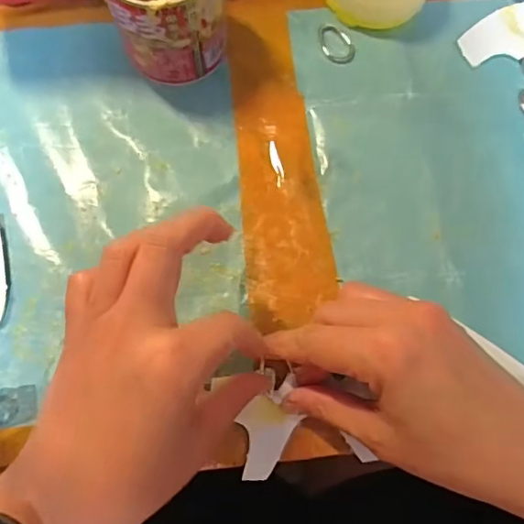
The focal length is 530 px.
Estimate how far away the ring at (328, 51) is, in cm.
33.9
